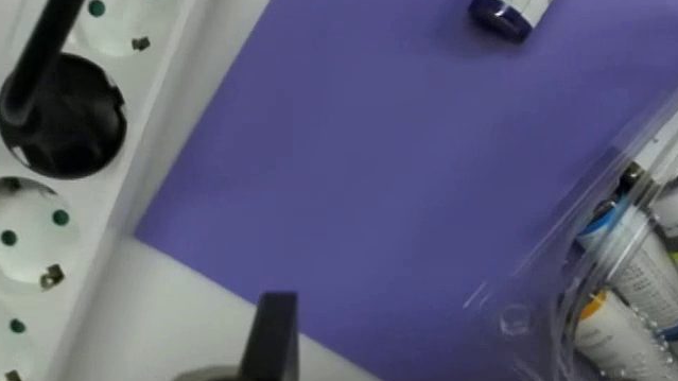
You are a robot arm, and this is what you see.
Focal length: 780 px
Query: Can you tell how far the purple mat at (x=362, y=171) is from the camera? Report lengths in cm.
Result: 29.6
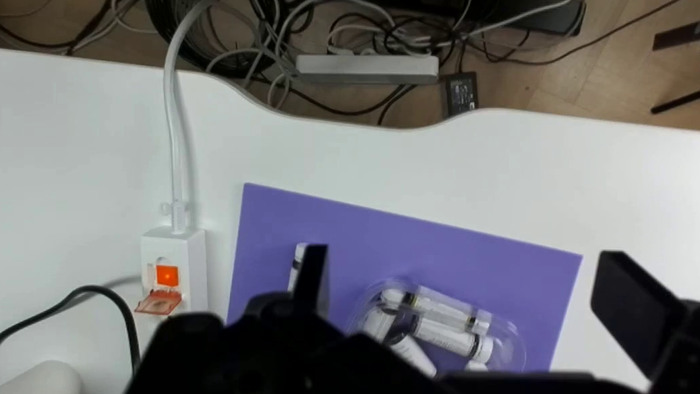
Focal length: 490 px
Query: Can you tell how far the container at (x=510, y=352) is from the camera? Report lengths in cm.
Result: 47.7
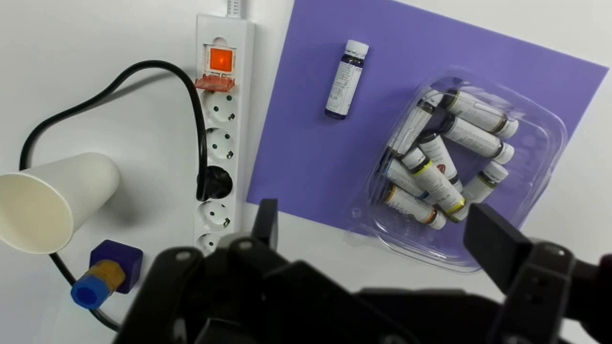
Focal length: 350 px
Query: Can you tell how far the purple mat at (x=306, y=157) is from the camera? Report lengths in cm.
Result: 40.9
